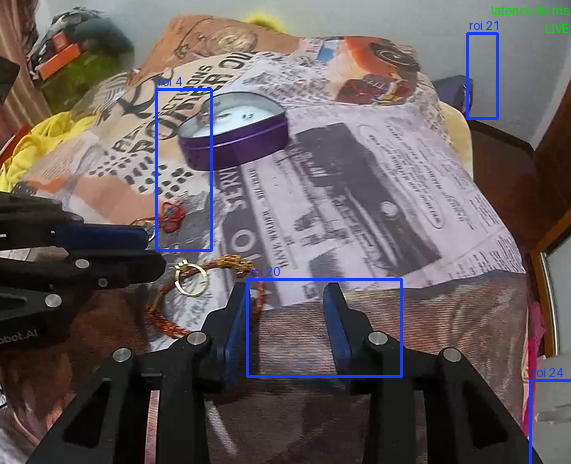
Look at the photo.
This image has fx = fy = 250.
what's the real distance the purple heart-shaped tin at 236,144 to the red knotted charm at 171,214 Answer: Somewhere around 7.7 centimetres.
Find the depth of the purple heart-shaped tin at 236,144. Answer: Around 19.6 centimetres.
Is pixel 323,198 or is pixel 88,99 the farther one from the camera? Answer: Pixel 88,99 lies farther out.
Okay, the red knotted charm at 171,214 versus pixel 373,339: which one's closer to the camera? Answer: Pixel 373,339, it seems.
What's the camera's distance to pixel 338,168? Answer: Maybe 19.7 centimetres.
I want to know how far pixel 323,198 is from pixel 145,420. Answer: It's about 16.4 centimetres.
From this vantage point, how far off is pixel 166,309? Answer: Close to 12.8 centimetres.
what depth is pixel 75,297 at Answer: 7.1 centimetres from the camera.
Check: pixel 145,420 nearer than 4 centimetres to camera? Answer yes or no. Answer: No.
